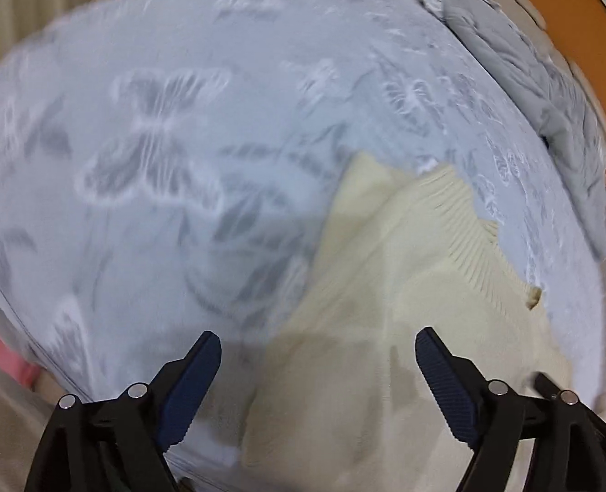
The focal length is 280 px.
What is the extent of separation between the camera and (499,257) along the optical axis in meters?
0.260

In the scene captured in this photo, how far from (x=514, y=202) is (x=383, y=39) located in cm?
34.0

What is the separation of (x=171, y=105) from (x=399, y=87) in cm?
27.0

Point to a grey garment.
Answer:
[545,95]

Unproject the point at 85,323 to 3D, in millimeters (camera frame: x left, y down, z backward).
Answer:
(117, 40, -113)

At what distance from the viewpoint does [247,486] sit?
0.389 ft

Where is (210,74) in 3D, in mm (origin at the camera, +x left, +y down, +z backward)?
(77, -140, -189)

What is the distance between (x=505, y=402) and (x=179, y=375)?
99mm

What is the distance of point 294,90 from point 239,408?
242mm

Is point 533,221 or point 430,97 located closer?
point 430,97

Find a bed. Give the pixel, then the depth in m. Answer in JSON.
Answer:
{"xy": [179, 118], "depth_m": 0.168}

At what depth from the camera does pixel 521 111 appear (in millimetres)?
714

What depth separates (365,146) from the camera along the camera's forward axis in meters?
0.230

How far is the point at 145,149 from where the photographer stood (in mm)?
152

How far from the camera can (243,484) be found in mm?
119

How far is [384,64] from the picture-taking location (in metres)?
0.306

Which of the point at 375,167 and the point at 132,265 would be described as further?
the point at 375,167

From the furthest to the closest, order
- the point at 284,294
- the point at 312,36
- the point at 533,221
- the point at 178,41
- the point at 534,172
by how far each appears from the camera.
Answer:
the point at 534,172, the point at 533,221, the point at 312,36, the point at 178,41, the point at 284,294

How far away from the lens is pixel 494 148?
0.394 metres
